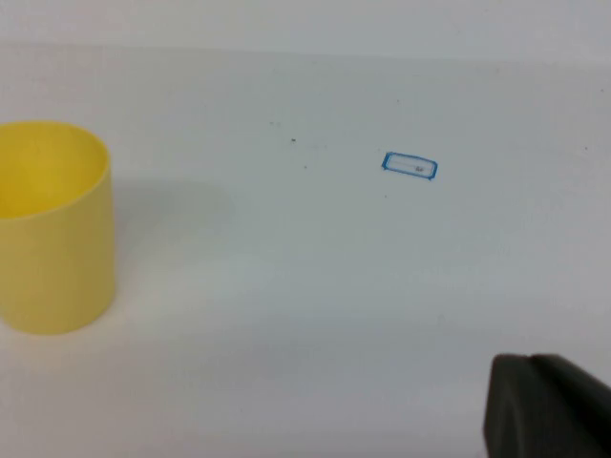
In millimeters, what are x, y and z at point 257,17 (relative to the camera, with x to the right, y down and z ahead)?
(-34, -181, 481)

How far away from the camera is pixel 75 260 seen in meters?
0.26

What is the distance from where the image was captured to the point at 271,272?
1.020 feet

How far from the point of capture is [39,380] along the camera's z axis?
0.839ft

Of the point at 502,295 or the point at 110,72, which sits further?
the point at 110,72

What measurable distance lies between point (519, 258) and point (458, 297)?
52 millimetres

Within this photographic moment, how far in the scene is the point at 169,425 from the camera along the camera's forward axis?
0.25m

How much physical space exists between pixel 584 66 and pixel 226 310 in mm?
405

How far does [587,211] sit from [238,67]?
0.918ft

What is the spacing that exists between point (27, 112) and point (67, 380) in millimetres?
227

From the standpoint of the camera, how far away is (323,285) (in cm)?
30.6

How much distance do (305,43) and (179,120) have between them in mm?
147

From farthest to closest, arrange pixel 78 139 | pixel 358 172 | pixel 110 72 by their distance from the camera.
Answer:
pixel 110 72
pixel 358 172
pixel 78 139

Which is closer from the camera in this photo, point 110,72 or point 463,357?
point 463,357

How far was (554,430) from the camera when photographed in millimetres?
84

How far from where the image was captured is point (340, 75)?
0.47 meters

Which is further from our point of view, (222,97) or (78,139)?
(222,97)

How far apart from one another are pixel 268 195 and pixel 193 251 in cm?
6.4

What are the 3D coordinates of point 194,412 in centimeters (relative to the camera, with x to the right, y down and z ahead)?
(-4.5, 7.7, 25.0)

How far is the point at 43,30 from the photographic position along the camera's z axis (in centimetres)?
48.1

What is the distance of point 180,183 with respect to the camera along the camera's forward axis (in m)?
0.36

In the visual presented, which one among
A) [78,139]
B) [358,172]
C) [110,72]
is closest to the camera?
[78,139]

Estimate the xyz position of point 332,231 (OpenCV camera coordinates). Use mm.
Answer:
(20, -2, 337)
